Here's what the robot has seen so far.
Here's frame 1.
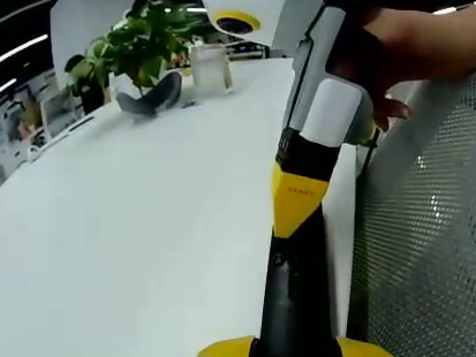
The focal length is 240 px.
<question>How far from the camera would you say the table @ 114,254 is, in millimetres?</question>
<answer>201 mm</answer>
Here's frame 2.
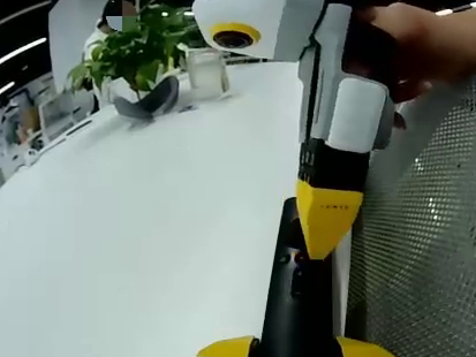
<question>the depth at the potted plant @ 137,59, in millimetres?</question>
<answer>539 mm</answer>
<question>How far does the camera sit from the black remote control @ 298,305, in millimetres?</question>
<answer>111 mm</answer>
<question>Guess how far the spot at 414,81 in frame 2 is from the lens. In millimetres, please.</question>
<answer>118 mm</answer>
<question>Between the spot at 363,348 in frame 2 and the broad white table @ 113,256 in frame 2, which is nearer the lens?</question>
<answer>the spot at 363,348 in frame 2</answer>
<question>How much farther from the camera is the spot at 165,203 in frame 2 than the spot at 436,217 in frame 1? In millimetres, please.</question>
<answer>153 mm</answer>
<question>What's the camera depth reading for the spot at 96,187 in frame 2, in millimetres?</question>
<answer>330 mm</answer>
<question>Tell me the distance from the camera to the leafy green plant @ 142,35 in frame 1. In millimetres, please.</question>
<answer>487 mm</answer>
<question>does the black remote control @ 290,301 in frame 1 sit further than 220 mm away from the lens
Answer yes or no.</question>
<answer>no</answer>
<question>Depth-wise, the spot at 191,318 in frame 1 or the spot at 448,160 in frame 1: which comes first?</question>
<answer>the spot at 448,160 in frame 1</answer>
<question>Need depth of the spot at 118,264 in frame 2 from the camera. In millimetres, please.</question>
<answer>192 mm</answer>
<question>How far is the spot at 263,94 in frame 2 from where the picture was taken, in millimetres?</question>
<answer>587 mm</answer>
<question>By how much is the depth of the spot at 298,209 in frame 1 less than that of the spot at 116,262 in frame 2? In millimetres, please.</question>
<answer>63 mm</answer>
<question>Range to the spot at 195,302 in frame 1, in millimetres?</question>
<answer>149 mm</answer>
